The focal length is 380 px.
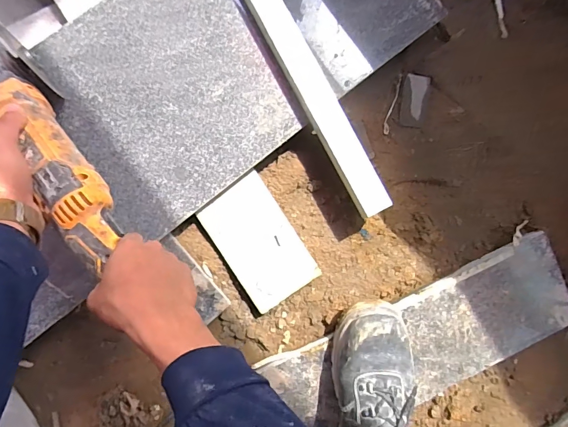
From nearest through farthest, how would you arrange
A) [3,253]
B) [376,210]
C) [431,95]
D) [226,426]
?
[226,426]
[3,253]
[376,210]
[431,95]

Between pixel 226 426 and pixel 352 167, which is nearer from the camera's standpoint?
pixel 226 426

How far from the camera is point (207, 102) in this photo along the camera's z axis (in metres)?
0.51

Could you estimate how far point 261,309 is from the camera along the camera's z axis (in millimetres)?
530

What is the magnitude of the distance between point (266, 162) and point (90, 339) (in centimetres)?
35.1

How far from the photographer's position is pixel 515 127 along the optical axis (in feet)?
1.96

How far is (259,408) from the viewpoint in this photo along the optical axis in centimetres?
26.7

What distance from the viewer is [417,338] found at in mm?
557

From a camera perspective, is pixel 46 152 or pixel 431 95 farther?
pixel 431 95

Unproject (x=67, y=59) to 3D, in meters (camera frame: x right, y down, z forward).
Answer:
(-0.278, -0.197, 0.489)

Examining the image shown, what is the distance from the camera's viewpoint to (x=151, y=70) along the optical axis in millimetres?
502

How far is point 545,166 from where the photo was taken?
58.3cm

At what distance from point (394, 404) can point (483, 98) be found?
470mm

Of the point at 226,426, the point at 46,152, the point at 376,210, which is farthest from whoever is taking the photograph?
the point at 376,210

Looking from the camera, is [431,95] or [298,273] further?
[431,95]

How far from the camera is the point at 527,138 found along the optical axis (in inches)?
23.36

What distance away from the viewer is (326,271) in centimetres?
56.1

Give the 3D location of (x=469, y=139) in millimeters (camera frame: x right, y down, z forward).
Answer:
(291, -116, 595)

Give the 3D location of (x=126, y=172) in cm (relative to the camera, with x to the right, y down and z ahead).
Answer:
(-20.4, -5.4, 49.4)

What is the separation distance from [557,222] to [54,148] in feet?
2.31

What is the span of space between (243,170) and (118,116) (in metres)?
0.17

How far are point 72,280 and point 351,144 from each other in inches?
15.91

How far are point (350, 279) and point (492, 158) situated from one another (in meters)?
0.29
